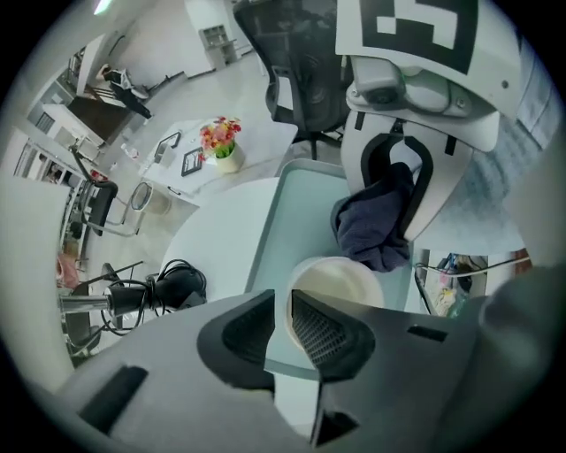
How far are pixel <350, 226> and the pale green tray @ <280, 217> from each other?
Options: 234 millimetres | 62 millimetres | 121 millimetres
121 millimetres
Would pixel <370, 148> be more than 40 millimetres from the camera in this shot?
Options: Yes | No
Yes
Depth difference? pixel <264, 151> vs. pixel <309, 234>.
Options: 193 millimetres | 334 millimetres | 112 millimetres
334 millimetres
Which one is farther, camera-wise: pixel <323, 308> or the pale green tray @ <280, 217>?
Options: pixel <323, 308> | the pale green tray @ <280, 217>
the pale green tray @ <280, 217>
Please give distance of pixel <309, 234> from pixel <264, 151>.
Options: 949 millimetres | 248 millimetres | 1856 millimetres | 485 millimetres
485 millimetres
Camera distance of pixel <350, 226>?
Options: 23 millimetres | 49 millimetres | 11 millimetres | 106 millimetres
106 millimetres
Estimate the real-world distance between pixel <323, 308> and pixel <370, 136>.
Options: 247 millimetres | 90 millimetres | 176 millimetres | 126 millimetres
126 millimetres
